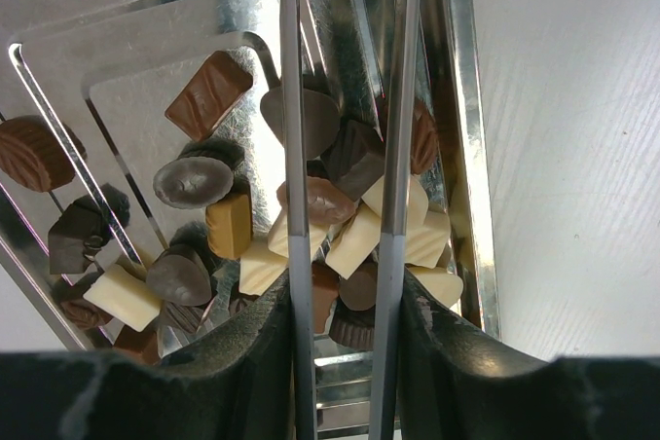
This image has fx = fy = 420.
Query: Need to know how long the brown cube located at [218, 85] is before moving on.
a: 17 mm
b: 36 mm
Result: b: 36 mm
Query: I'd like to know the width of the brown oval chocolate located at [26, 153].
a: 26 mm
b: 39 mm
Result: a: 26 mm
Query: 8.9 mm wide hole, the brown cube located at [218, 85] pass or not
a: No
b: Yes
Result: a: No
